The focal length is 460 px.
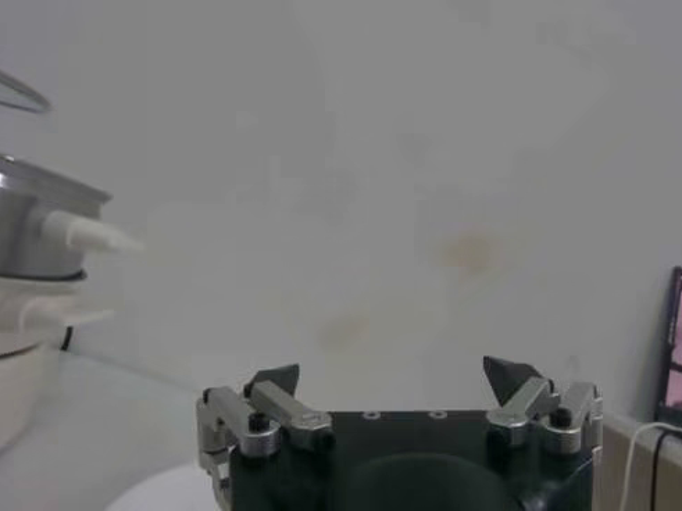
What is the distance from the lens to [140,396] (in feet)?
1.921

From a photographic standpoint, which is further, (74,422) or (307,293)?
(307,293)

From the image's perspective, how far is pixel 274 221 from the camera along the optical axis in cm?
68.9

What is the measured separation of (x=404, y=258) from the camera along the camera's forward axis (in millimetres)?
700

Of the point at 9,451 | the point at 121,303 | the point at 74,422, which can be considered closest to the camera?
the point at 9,451

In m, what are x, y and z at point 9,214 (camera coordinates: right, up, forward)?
(-0.213, 0.026, 0.308)

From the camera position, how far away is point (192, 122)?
69.5 cm

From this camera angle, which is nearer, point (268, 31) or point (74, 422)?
point (74, 422)

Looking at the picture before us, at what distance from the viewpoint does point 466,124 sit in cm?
70.8

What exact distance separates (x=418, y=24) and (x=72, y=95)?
20.83 inches

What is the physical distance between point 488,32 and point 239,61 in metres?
0.388

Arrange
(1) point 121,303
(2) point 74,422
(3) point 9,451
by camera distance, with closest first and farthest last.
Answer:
(3) point 9,451
(2) point 74,422
(1) point 121,303

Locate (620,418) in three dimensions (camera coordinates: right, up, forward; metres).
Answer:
(0.410, -0.240, 0.636)

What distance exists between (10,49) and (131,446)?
61.9cm

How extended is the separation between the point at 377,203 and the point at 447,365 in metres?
0.275

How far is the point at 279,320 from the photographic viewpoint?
27.04 inches

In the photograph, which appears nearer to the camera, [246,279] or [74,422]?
[74,422]

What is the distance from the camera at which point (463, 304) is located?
70.6cm

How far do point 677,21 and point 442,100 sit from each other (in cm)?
43.5

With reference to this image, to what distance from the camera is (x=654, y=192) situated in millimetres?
730

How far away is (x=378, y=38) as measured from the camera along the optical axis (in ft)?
2.303

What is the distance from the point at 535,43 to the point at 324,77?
0.344 metres

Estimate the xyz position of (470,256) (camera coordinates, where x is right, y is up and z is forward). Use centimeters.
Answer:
(20.3, -0.1, 70.7)
